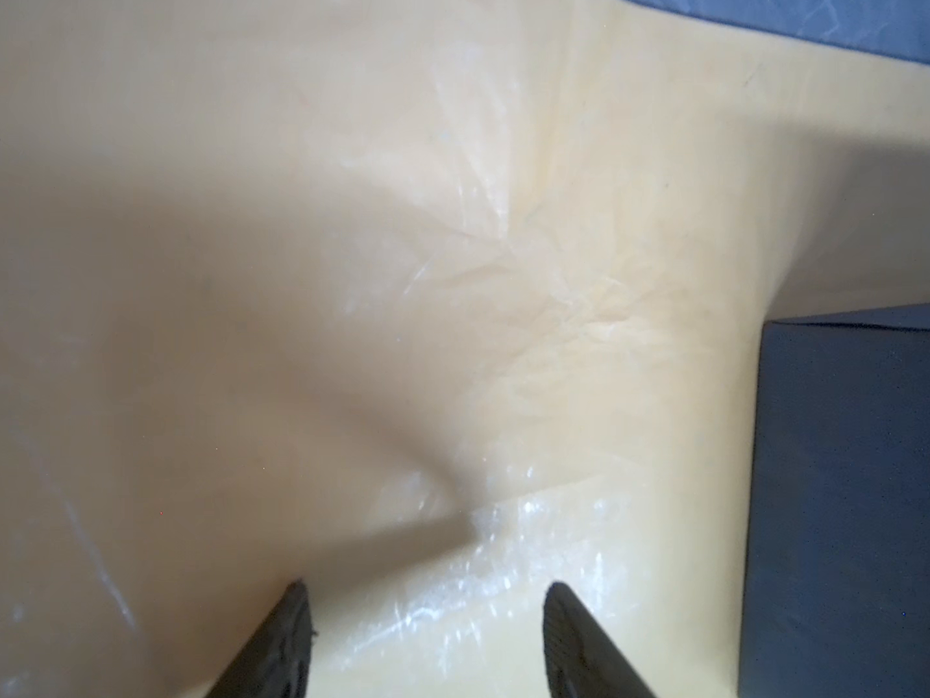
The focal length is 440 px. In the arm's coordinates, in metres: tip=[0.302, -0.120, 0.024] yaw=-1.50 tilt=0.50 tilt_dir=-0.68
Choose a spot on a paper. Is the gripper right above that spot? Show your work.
Paper: at (294, 249)
Where the gripper would land: (416, 579)
Error right in the picture ≈ -0.025 m
Error up in the picture ≈ 0.072 m
Picture right, in the arm's axes = (cos(yaw), sin(yaw)) = (cos(-1.50), sin(-1.50)) = (0.071, -0.997)
Picture up, in the arm's axes = (-sin(yaw), cos(yaw)) = (0.997, 0.071)
Move = error right × picture right + error up × picture up = -0.025 × (0.071, -0.997) + 0.072 × (0.997, 0.071) = (0.070, 0.030) m
Goal = tip + move = (0.302, -0.120) + (0.070, 0.030) = (0.372, -0.090) m
Length of the move = √(0.070² + 0.030²) = 0.076 m
Lined up (within 0.02 m)? 0.076 ≥ 0.02, so no
